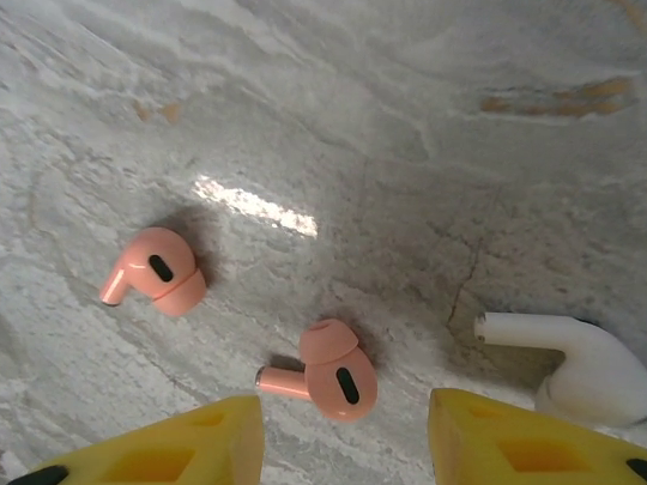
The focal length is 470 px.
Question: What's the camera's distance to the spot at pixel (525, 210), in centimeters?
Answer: 8.5

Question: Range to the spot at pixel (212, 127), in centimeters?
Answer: 10.1

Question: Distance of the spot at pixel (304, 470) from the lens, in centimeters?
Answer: 13.2

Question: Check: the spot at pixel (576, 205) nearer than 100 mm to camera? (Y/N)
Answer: Y

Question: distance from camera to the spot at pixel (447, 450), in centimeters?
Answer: 8.0

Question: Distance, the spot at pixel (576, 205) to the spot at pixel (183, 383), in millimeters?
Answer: 111

